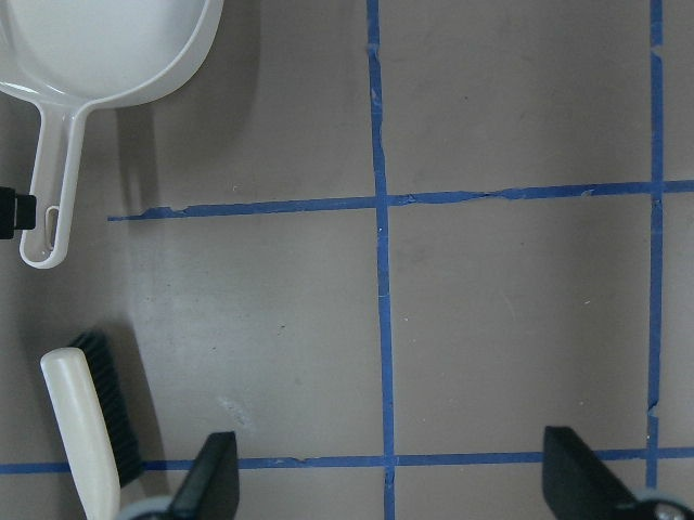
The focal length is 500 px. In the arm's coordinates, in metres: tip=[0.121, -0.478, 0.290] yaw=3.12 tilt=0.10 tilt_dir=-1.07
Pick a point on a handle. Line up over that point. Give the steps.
Handle: at (59, 151)
Where the gripper would land: (380, 315)
Offset right in the image ≈ -0.248 m
Offset up in the image ≈ 0.142 m
Image right, in the arm's axes = (cos(yaw), sin(yaw)) = (cos(3.12), sin(3.12)) = (-1.000, 0.022)
Image up, in the arm's axes = (-sin(yaw), cos(yaw)) = (-0.022, -1.000)
Move = offset right * image right + offset up * image up = -0.248 * (-1.000, 0.022) + 0.142 * (-0.022, -1.000) = (0.245, -0.147) m
Goal = tip + move = (0.121, -0.478) + (0.245, -0.147) = (0.366, -0.625) m
Distance to move = sqrt(0.245^2 + (-0.147)^2) = 0.286 m
Lined up already (within 0.02 m)? 0.286 >= 0.02, so no
